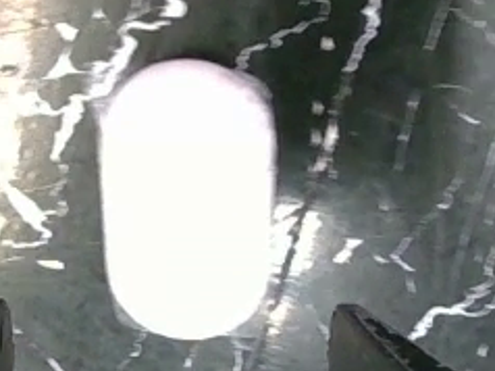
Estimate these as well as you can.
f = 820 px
To fit around the charging case seen at column 186, row 199, the fingers should spread 1.6 in.
The longest measurement of the charging case seen at column 186, row 199 is around 2.7 in.
